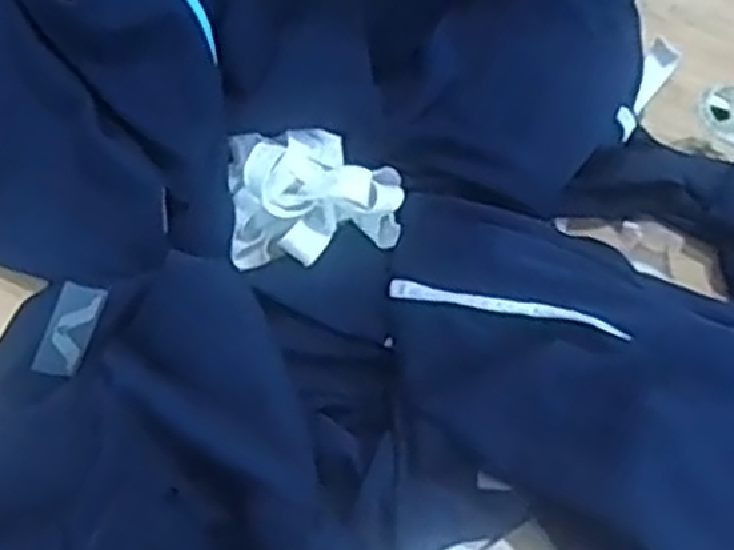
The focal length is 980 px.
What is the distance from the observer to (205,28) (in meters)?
0.57

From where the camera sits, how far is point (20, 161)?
1.927 feet

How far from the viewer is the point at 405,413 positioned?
54.2 cm

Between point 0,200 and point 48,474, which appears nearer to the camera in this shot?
point 48,474

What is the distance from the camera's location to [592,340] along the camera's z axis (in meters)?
0.53

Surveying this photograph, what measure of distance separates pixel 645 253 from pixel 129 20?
35.6 cm

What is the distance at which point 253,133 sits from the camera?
1.984 feet

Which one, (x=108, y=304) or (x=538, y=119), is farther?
(x=538, y=119)

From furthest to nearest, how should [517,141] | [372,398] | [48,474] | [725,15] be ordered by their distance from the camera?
1. [725,15]
2. [517,141]
3. [372,398]
4. [48,474]

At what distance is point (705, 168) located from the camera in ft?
2.16

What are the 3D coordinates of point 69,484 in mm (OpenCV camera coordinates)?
(-156, 110, 499)

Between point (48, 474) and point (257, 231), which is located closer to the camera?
point (48, 474)

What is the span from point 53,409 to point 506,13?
36.7 cm

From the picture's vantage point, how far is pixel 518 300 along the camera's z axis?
54.3cm

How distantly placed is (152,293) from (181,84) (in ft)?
0.43

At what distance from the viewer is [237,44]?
581 mm

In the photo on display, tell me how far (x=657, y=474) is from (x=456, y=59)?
10.81 inches

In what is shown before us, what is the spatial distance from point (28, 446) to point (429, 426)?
216 mm

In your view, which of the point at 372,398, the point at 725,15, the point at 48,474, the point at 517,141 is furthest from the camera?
the point at 725,15

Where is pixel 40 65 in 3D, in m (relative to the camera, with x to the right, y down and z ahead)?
(-0.201, -0.129, 0.579)

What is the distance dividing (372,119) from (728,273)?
24.1cm

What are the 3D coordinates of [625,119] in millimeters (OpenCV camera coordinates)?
(165, -102, 662)

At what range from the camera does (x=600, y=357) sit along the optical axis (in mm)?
526
